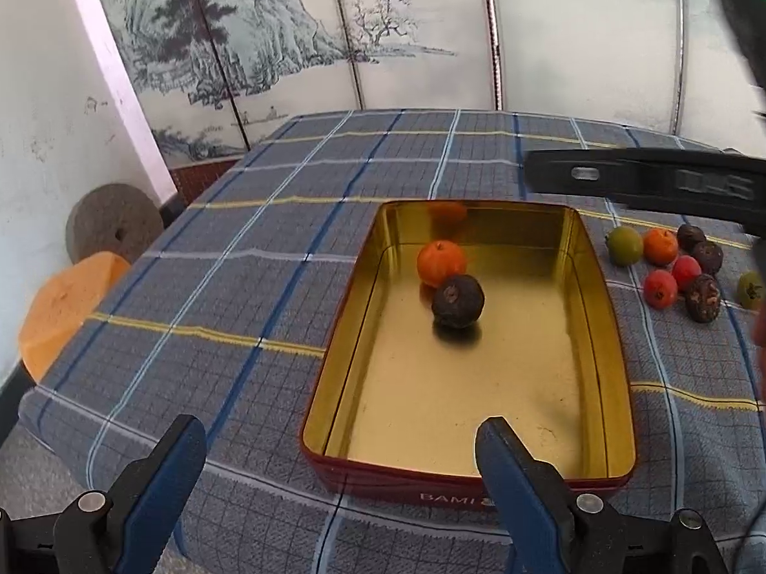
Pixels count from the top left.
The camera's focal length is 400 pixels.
estimated width of the dark brown wrinkled fruit ... 0.04 m
the dark brown wrinkled fruit at pixel (457, 301) / the orange stool at pixel (70, 308) distance ... 0.82 m
the dark brown wrinkled fruit-the round stone closer to camera ... the dark brown wrinkled fruit
less depth (the orange stool vs the gold tin tray) ... the gold tin tray
